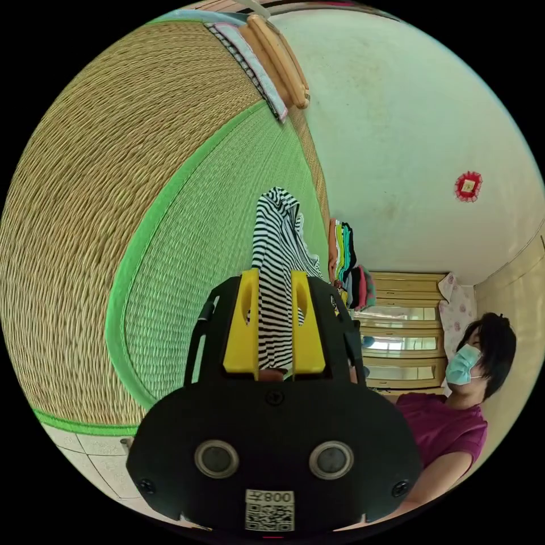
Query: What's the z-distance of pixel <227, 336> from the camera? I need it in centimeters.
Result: 7.3 cm
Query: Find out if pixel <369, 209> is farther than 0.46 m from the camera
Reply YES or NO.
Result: YES
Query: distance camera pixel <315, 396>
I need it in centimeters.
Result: 4.6 cm
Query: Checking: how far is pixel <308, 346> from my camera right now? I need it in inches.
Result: 2.7 in
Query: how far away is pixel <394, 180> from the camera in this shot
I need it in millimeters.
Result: 721 mm
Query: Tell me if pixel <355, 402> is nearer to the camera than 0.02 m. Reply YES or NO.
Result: NO
